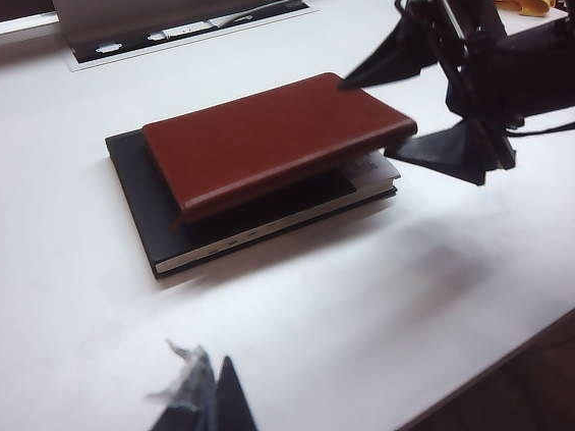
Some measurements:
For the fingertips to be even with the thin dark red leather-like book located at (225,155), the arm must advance 13 inches.
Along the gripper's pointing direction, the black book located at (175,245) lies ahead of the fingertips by 10 inches.
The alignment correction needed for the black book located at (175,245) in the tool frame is 2 inches left and 6 inches down.
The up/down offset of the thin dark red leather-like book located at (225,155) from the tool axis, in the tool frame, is 4 inches down.
